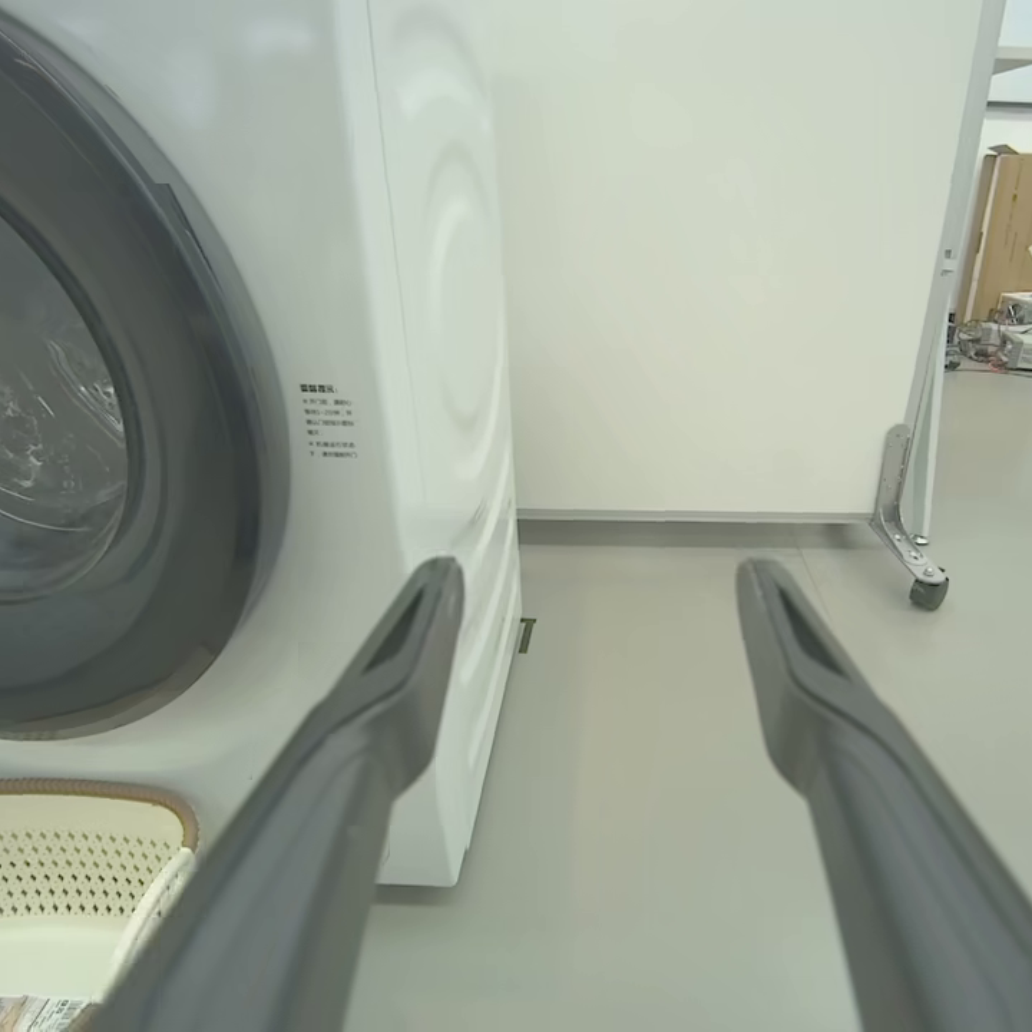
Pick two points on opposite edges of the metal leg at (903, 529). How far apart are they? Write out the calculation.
Actual span ≈ 25.5 cm
Endpoints: (884, 454), (924, 608)
Span in the image = √((924 - 884)² + (608 - 454)²) = 159 px
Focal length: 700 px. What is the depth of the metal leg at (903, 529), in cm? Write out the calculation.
Depth = focal length · actual span / span in the image = 700 · 25.5 / 159 = 112.3 cm
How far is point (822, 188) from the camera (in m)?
0.93
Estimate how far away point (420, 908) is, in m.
0.64
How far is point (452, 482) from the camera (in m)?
0.56
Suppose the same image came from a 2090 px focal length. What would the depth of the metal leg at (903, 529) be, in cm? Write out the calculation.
Depth = focal length · actual span / span in the image = 2090 · 25.5 / 159 = 335.2 cm
